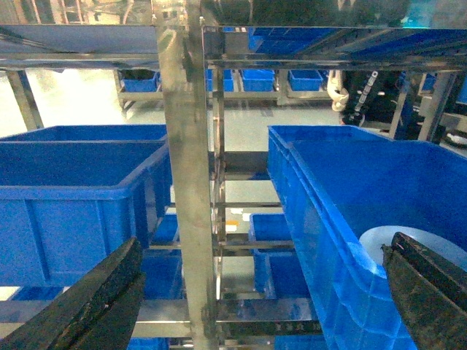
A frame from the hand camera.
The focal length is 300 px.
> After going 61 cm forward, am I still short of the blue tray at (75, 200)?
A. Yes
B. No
B
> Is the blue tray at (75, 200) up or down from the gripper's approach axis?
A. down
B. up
A
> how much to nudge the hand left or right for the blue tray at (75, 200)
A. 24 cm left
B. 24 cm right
A
